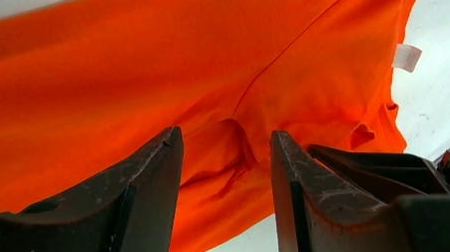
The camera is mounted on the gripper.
Distance the end effector must still advance to draw even with the orange cloth at pixel [242, 45]? In cm, please. Tell me briefly.
9.4 cm along the approach axis.
How far to the left or right of where the gripper is pointing is the orange cloth at pixel [242, 45]? In cm, please. Tell me briefly.
Close to 0.7 cm to the right.
